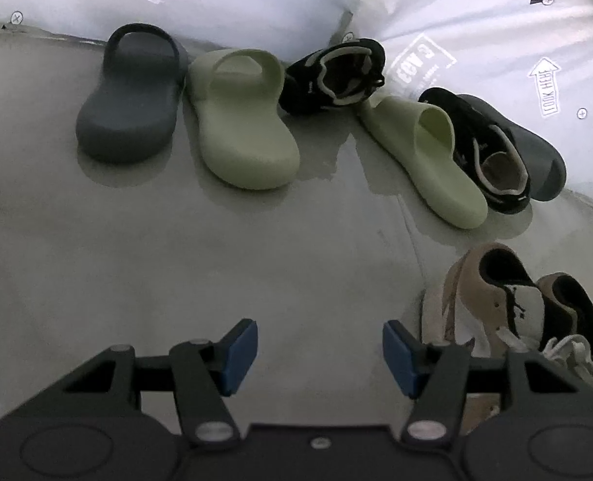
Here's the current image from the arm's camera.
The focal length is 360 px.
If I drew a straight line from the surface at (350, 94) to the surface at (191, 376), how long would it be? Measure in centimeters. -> 42.4
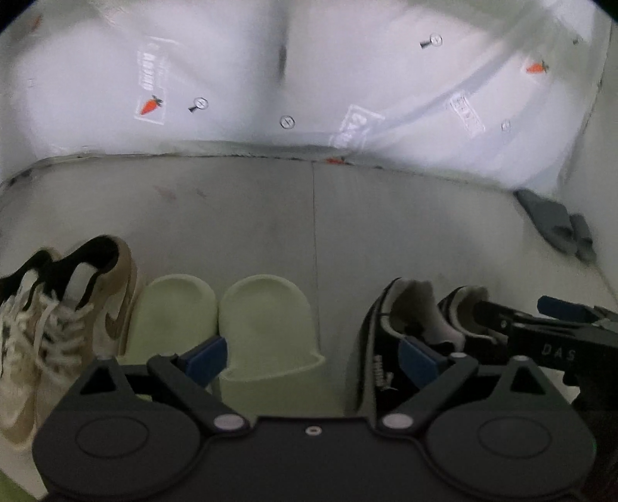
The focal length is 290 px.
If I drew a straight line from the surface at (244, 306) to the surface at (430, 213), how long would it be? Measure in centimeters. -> 41.7
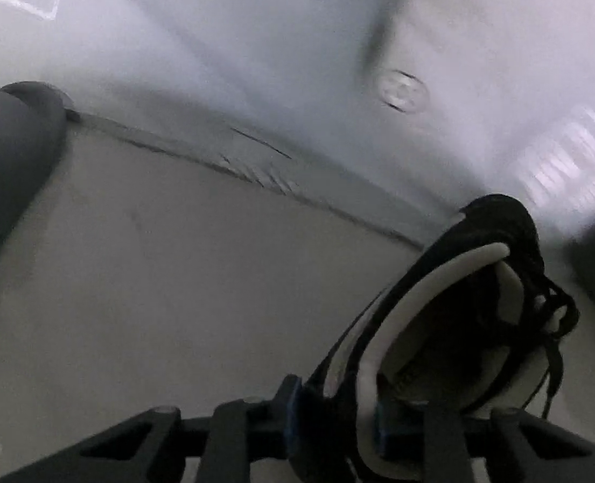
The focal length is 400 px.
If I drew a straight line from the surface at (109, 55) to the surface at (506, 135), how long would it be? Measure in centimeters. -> 30.2
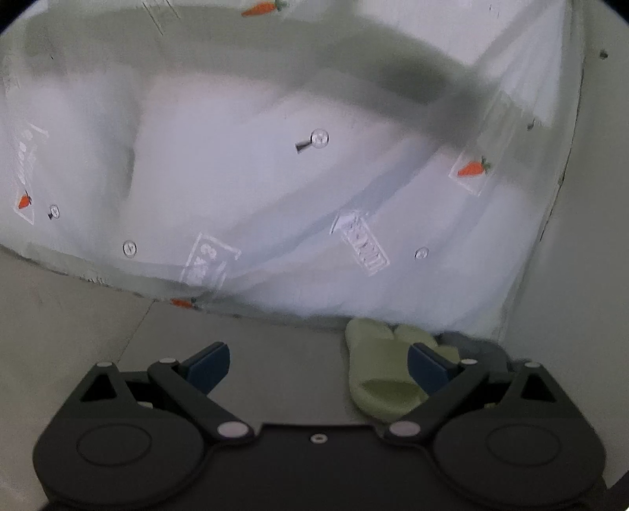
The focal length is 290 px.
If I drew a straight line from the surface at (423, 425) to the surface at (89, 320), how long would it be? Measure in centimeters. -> 50.2
